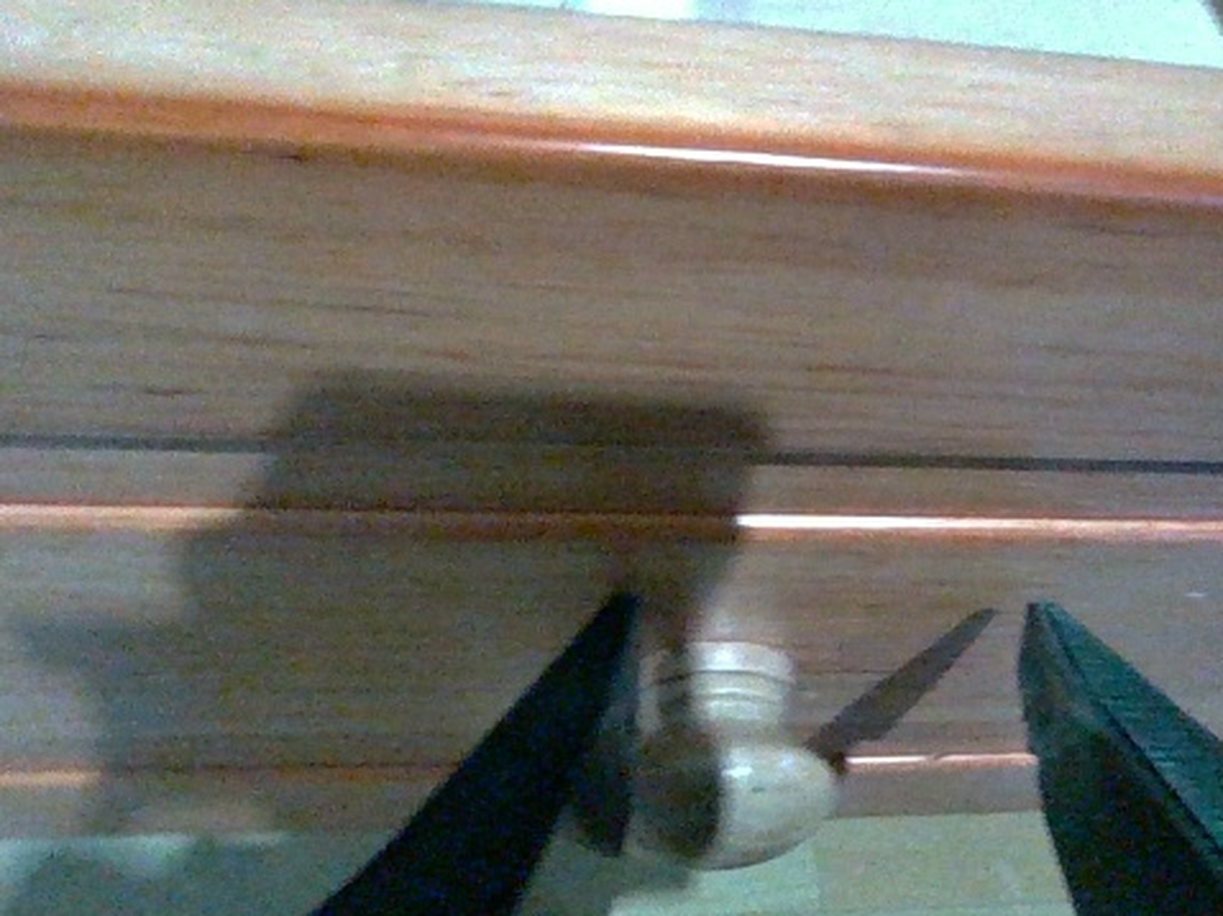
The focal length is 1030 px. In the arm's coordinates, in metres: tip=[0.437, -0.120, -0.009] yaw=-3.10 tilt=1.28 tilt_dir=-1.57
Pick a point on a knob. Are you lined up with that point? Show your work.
Knob: at (725, 748)
Going straight down, the gripper lands at: (824, 638)
Gap right in the image ≈ -0.008 m
Gap up in the image ≈ -0.007 m
Image right, in the arm's axes = (cos(yaw), sin(yaw)) = (cos(-3.10), sin(-3.10)) = (-0.999, -0.042)
Image up, in the arm's axes = (-sin(yaw), cos(yaw)) = (0.042, -0.999)
Move = gap right · image right + gap up · image up = -0.008 · (-0.999, -0.042) + (-0.007) · (0.042, -0.999) = (0.008, 0.007) m
Goal = tip + move = (0.437, -0.120) + (0.008, 0.007) = (0.445, -0.113) m
Length of the move = √(0.008² + 0.007²) = 0.011 m
Lined up (within 0.02 m)? 0.011 < 0.02, so yes
